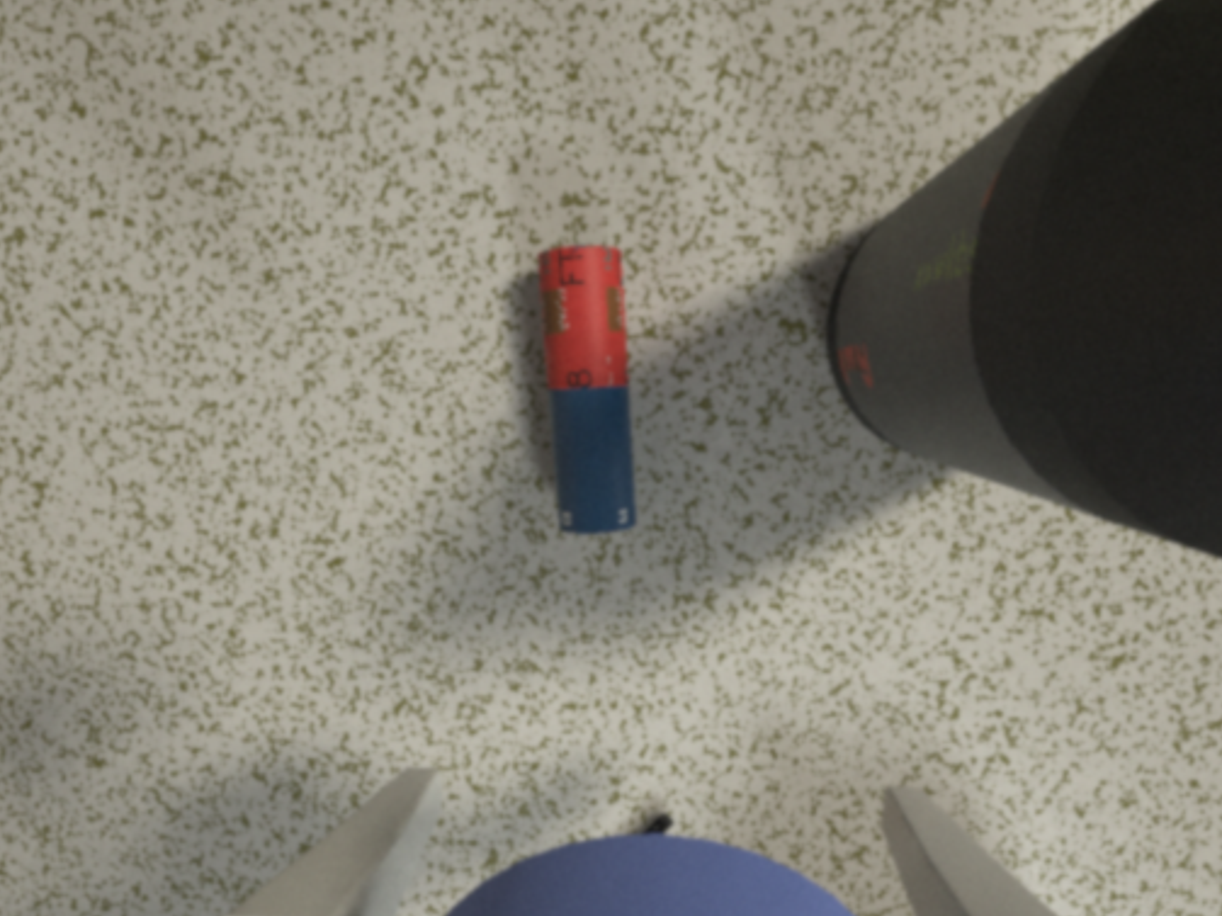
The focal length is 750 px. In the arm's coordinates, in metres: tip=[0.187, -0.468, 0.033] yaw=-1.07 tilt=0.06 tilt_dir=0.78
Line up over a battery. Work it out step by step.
Battery: at (589, 387)
Going straight down, the gripper lands at: (669, 644)
Offset right in the picture ≈ -0.021 m
Offset up in the picture ≈ 0.074 m
Picture right, in the arm's axes = (cos(yaw), sin(yaw)) = (cos(-1.07), sin(-1.07)) = (0.480, -0.877)
Picture up, in the arm's axes = (-sin(yaw), cos(yaw)) = (0.877, 0.480)
Move = offset right × picture right + offset up × picture up = -0.021 × (0.480, -0.877) + 0.074 × (0.877, 0.480) = (0.055, 0.054) m
Target = tip + move = (0.187, -0.468) + (0.055, 0.054) = (0.242, -0.414) m
Length of the move = √(0.055² + 0.054²) = 0.077 m
Lined up before moving (within 0.02 m)? 0.077 ≥ 0.02, so no
